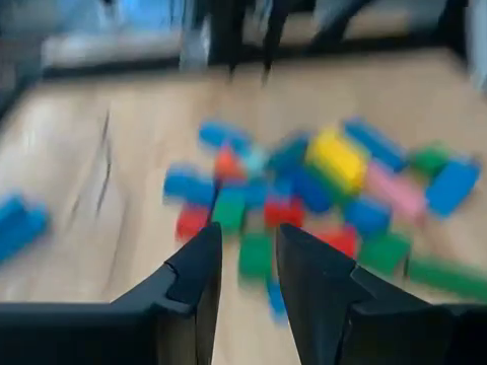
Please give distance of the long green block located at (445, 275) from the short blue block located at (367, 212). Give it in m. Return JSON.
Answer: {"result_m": 0.080}
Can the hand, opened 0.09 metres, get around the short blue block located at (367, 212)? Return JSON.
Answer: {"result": true}
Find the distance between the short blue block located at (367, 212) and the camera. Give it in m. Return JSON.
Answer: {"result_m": 0.313}
